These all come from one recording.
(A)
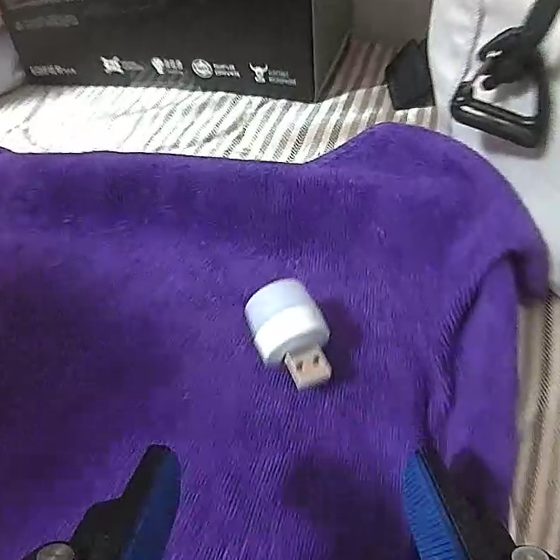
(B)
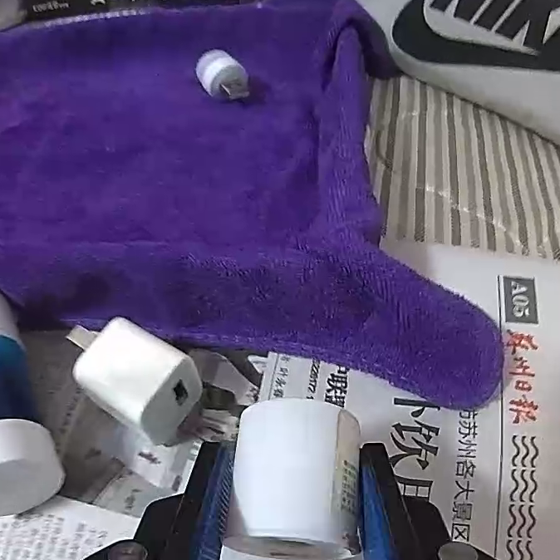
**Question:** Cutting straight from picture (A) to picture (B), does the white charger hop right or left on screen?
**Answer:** Left.

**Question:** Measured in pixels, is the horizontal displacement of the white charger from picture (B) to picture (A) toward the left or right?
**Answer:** Right.

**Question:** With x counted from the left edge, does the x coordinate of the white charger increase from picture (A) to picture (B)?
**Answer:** No.

